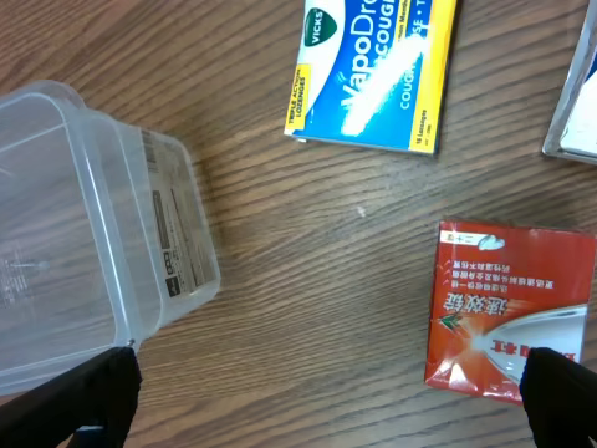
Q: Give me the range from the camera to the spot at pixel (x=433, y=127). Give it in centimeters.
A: 20cm
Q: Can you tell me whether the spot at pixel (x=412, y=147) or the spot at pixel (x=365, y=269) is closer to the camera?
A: the spot at pixel (x=412, y=147)
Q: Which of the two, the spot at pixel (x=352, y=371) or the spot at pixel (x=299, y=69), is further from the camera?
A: the spot at pixel (x=352, y=371)
